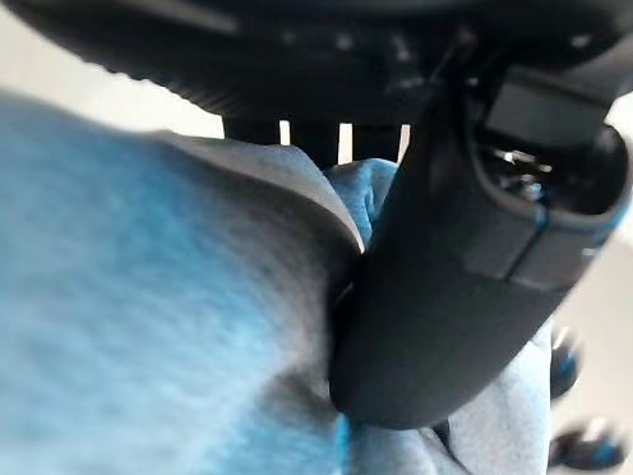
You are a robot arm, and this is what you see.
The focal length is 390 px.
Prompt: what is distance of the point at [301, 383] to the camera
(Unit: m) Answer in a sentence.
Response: The point at [301, 383] has a depth from the camera of 0.065 m.

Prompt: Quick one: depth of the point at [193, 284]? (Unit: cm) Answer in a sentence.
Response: The distance from the camera to the point at [193, 284] is 5.7 cm.

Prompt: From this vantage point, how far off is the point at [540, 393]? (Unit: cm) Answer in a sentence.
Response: The estimated depth of the point at [540, 393] from the camera is 8.9 cm.

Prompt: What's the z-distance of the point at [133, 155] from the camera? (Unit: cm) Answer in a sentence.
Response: The distance between the lens and the point at [133, 155] is 5.9 cm.

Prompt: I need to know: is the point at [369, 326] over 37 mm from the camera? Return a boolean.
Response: True

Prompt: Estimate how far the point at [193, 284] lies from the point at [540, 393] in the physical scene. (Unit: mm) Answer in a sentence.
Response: The actual distance between the point at [540, 393] and the point at [193, 284] is close to 85 mm.

